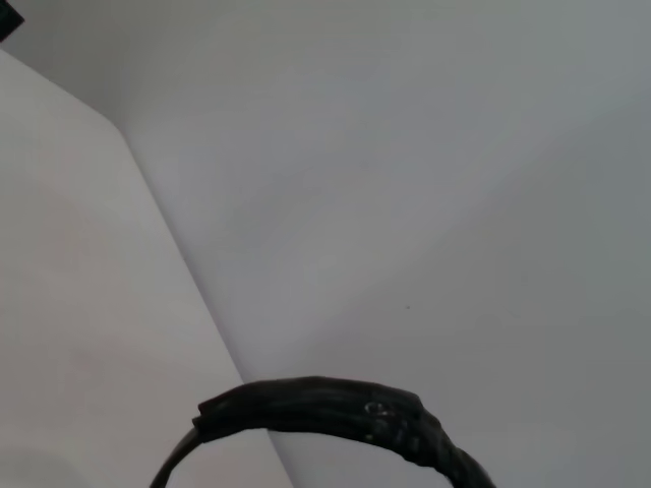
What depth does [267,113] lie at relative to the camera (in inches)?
26.89

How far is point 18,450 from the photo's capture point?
31.2 centimetres

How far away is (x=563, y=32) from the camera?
520 millimetres

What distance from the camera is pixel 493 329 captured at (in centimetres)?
46.6

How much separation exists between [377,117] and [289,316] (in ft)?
0.69

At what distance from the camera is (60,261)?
471 mm

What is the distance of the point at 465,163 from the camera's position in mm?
528

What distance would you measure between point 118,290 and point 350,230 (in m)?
0.21

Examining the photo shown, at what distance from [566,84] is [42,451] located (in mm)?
451

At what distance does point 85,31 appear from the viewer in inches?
35.27

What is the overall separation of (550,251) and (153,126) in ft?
1.75

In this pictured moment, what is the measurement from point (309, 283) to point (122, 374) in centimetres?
20.0

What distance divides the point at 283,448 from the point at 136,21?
26.25 inches

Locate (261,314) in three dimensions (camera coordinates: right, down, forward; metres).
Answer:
(-0.068, 0.067, 0.593)

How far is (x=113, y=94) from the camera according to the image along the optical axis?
0.86 meters

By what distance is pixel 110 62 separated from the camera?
34.87 inches

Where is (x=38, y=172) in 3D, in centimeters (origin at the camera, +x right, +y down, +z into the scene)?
(-25.9, -6.5, 54.8)

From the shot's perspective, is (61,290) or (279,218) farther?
(279,218)

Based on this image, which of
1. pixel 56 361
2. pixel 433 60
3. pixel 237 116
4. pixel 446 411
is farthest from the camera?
pixel 237 116

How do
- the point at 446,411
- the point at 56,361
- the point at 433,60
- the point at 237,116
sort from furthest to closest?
the point at 237,116
the point at 433,60
the point at 446,411
the point at 56,361

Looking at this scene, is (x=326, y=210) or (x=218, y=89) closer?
(x=326, y=210)

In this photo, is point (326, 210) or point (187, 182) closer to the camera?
point (326, 210)

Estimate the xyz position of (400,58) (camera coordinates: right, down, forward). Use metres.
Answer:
(0.066, -0.184, 0.606)
